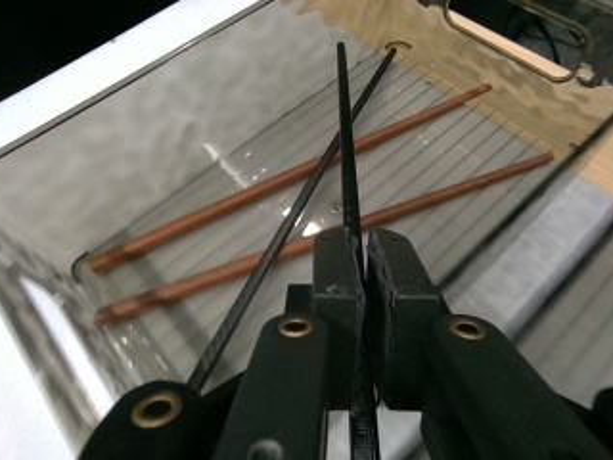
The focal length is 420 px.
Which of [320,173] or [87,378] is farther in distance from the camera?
[320,173]

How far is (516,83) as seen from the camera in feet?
0.783

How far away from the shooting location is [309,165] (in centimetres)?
23.6

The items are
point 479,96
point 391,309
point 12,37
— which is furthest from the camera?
point 12,37

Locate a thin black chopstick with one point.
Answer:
[345,144]

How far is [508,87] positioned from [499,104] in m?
0.011

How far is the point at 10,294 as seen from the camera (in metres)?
0.140

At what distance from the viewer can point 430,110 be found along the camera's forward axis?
0.823ft

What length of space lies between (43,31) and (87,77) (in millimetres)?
60

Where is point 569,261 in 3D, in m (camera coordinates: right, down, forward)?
(0.129, 0.016, 0.200)

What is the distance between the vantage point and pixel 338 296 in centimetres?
7.3

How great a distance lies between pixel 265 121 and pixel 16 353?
0.588 feet

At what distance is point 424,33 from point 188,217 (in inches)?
7.50

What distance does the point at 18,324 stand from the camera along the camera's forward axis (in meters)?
0.131

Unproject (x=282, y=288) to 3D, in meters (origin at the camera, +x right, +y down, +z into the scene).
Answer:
(-0.012, 0.029, 0.206)

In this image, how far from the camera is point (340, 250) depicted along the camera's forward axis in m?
0.090

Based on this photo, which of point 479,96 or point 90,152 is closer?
point 90,152

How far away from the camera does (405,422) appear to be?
0.542 feet
